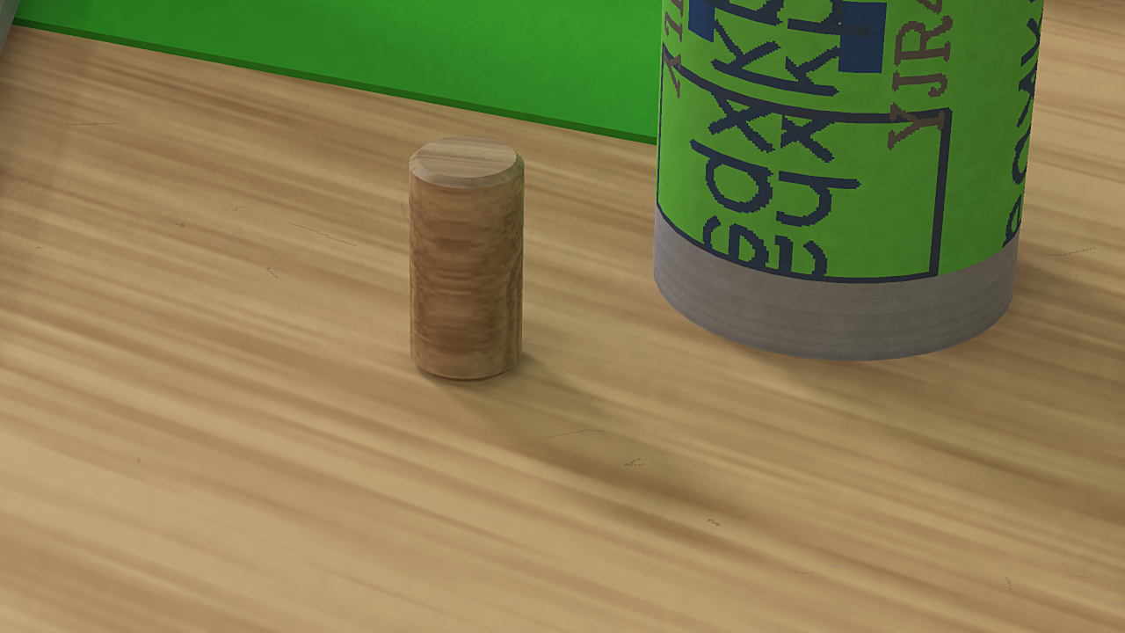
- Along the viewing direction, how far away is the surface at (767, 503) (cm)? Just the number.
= 45.6
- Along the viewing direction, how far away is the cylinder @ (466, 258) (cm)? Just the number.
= 47.6
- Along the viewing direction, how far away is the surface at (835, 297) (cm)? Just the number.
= 49.2
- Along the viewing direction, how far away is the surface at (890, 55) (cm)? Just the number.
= 47.1
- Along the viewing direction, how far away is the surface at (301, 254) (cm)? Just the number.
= 52.9
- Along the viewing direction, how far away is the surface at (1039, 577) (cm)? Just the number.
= 43.8
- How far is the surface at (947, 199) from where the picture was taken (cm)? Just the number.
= 48.7
